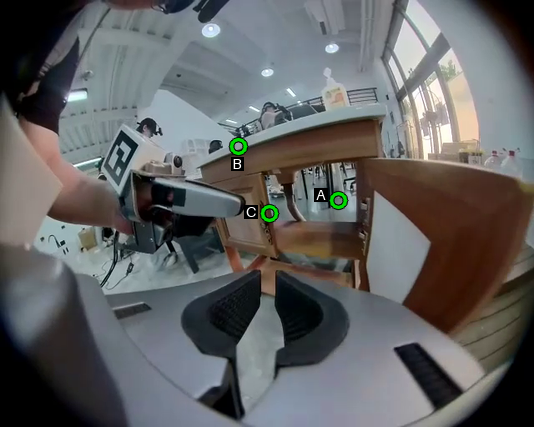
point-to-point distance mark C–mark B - 21.2 centimetres.
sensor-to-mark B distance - 32.7 centimetres.
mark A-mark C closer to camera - Mark C.
